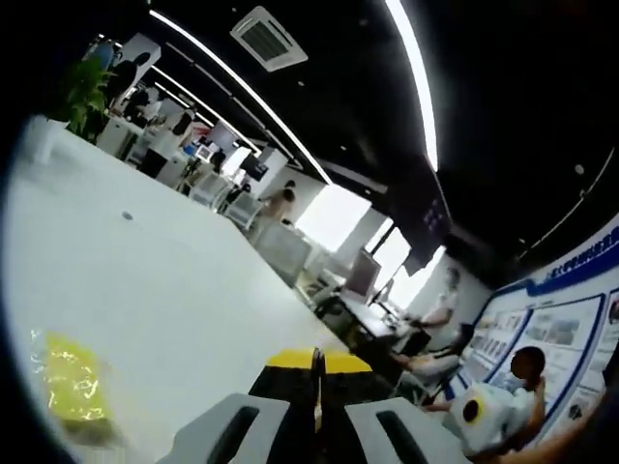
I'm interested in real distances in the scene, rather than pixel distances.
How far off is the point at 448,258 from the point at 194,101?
26.621ft

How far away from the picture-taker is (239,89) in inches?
128.20

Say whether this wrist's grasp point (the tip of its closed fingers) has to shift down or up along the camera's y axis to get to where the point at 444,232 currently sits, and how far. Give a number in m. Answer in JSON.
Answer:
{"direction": "up", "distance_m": 0.170}

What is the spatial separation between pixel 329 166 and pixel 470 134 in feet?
12.312

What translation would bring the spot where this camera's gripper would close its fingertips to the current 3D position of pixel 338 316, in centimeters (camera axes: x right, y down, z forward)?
(20.5, 66.8, 209.2)

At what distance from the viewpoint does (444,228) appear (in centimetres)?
104.8

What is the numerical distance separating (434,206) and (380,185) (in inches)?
139.34

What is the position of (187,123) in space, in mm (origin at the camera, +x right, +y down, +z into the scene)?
(-1607, -1565, 1710)

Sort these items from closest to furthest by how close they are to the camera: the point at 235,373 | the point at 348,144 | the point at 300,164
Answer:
the point at 235,373 → the point at 348,144 → the point at 300,164

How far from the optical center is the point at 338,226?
525.4 cm

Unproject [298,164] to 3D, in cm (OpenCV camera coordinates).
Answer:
(-68.1, -276.1, 601.4)

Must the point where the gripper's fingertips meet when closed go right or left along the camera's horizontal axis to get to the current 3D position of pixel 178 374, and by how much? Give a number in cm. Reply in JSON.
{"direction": "left", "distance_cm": 18.9}

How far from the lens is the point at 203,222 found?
2.645 feet

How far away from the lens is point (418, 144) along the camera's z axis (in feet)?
7.427

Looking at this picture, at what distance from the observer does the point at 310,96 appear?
8.279 feet

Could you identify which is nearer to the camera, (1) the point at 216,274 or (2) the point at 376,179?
(1) the point at 216,274

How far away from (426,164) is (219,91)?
5.599 metres

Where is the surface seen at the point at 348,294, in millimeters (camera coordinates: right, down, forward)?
(130, 191, 914)

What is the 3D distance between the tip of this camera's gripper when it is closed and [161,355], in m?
0.246

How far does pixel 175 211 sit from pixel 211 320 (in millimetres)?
564

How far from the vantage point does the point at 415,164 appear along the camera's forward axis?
0.749 m

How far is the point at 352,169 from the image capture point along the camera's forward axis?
437.5 centimetres

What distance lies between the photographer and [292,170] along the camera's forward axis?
6249 mm

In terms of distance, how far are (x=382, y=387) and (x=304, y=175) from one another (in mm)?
6494

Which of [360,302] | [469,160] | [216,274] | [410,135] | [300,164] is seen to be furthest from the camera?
[300,164]

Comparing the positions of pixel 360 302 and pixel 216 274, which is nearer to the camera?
pixel 216 274

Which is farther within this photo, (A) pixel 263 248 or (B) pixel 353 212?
(B) pixel 353 212
